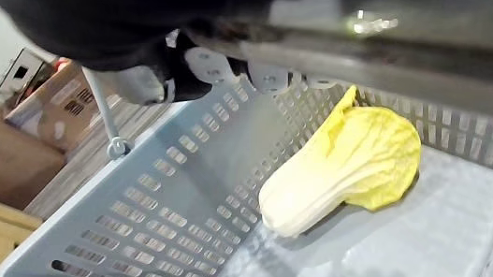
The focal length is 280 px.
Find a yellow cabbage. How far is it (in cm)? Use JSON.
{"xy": [342, 177], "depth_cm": 29.3}
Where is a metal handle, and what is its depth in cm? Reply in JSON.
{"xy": [465, 14], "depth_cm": 4.1}
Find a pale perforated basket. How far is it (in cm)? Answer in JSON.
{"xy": [146, 219], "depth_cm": 22.7}
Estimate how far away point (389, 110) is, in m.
0.294
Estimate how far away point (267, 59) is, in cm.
6.8
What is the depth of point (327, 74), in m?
0.059
